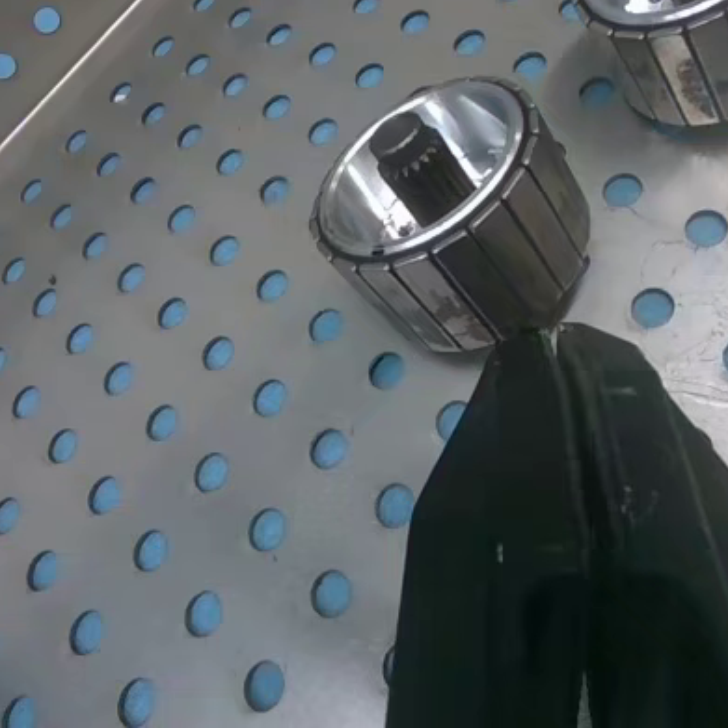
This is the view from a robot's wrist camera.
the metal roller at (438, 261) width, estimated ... 3.7 cm
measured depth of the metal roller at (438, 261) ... 10.0 cm
